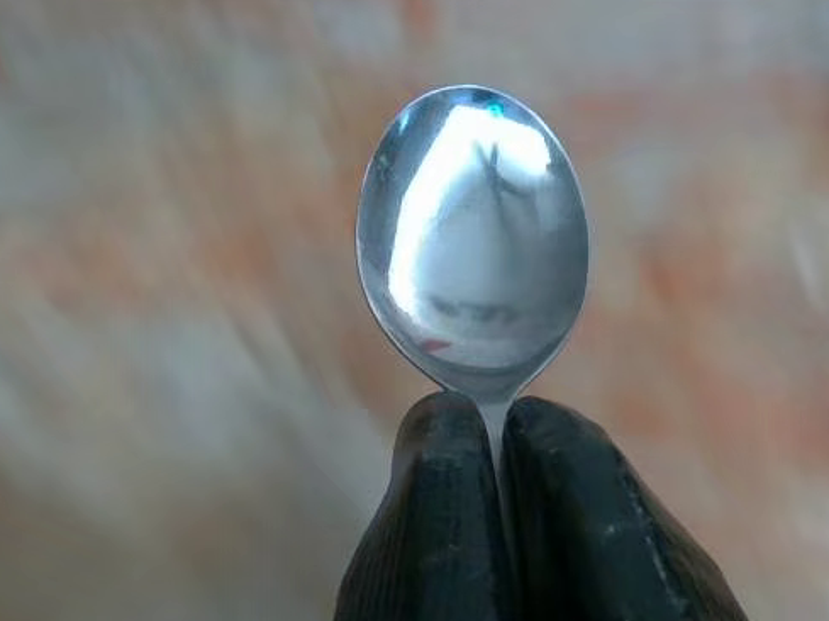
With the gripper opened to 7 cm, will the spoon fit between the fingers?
Yes.
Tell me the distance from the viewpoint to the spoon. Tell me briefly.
12 cm.
